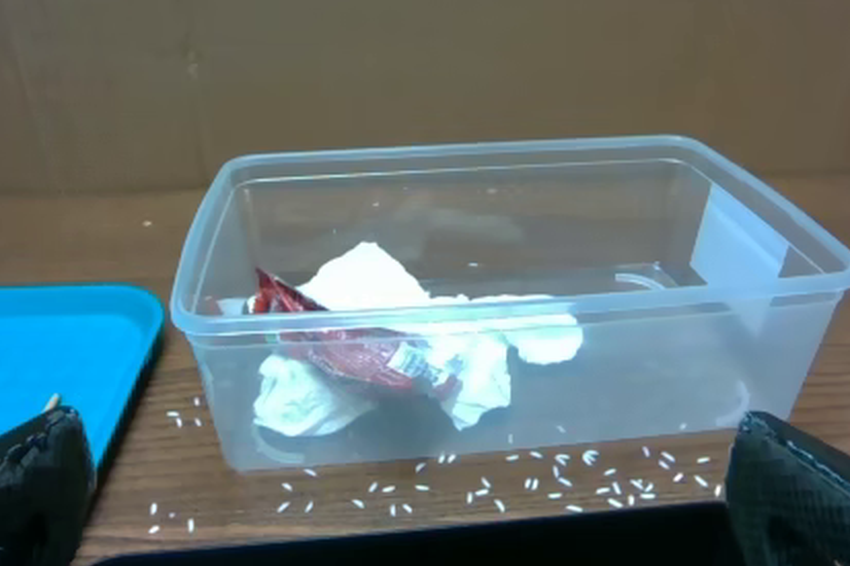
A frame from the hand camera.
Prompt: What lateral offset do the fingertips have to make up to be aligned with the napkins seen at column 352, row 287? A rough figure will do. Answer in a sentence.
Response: Measured left/right from the fingertips, the napkins seen at column 352, row 287 sits 0.04 m left.

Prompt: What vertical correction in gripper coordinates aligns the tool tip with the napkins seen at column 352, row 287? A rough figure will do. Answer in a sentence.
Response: The up/down move of the end effector in its own frame that lines it up with the napkins seen at column 352, row 287 is 0.16 m down.

